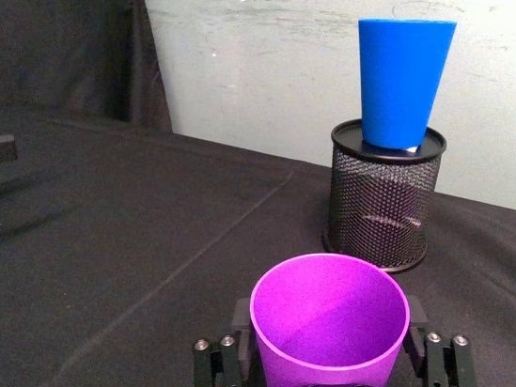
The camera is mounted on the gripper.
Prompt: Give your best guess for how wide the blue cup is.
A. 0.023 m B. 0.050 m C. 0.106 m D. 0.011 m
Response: B.

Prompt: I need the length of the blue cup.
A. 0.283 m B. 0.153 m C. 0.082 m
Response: C.

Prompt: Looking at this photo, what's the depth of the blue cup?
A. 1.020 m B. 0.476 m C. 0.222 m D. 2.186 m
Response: C.

